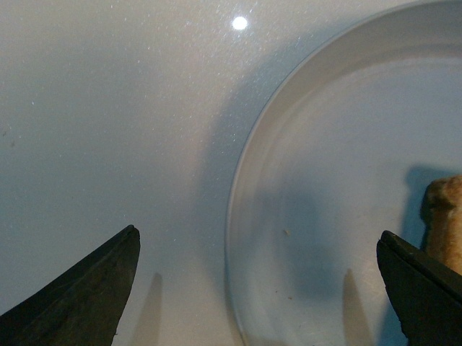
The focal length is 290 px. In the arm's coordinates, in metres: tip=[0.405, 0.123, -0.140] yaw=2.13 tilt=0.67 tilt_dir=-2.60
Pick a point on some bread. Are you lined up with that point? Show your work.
Bread: at (444, 224)
Spot straight below the gripper: (249, 234)
Offset right in the image ≈ 0.078 m
Offset up in the image ≈ 0.006 m
Image right, in the arm's axes = (cos(yaw), sin(yaw)) = (cos(2.13), sin(2.13)) = (-0.531, 0.848)
Image up, in the arm's axes = (-sin(yaw), cos(yaw)) = (-0.848, -0.531)
Move = offset right × image right + offset up × image up = 0.078 × (-0.531, 0.848) + 0.006 × (-0.848, -0.531) = (-0.047, 0.063) m
Target = tip + move = (0.405, 0.123) + (-0.047, 0.063) = (0.358, 0.186) m
Distance to move = √((-0.047)² + 0.063²) = 0.079 m
Lined up (within 0.02 m)? 0.079 ≥ 0.02, so no
